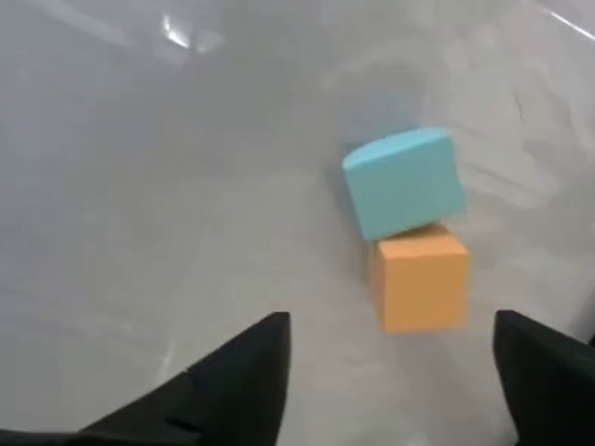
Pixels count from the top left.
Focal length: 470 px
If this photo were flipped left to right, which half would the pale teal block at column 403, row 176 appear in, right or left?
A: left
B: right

A

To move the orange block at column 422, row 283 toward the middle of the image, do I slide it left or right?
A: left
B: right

A

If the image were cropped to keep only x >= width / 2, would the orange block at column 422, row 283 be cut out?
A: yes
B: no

B

